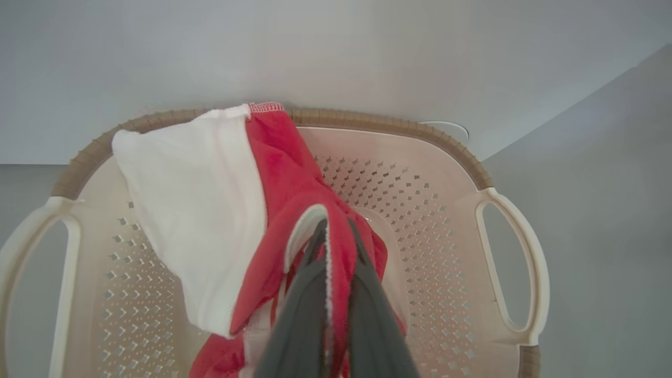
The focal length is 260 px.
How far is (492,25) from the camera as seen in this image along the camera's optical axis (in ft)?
0.40

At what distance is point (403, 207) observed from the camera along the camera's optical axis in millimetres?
237

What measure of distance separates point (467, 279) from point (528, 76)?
0.15 meters

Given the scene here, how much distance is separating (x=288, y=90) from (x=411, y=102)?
0.09 metres

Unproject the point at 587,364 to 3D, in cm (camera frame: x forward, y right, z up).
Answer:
(34.7, 37.2, -26.5)

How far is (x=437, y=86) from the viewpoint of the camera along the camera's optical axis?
6.44 inches

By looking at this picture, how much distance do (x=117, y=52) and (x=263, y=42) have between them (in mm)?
72

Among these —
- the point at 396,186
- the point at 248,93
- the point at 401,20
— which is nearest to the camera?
the point at 401,20

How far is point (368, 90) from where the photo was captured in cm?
16.2

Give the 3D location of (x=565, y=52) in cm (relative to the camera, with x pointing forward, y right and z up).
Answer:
(13.9, 13.3, 7.6)

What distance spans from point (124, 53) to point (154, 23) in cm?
2.7

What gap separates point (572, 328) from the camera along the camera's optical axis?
361 mm

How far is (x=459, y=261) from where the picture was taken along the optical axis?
0.20 metres

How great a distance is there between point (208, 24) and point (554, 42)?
7.06 inches

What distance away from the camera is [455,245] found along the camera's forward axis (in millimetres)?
201

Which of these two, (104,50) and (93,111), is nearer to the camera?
(104,50)

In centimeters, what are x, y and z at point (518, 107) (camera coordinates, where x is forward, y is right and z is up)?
(19.0, 14.0, 5.8)

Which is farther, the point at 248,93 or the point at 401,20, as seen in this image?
the point at 248,93

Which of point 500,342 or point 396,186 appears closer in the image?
point 500,342

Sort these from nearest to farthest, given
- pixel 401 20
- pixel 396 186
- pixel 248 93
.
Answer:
pixel 401 20 → pixel 248 93 → pixel 396 186

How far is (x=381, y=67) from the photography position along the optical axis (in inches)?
5.71

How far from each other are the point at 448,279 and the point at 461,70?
0.16 m

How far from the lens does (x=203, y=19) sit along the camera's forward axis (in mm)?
112
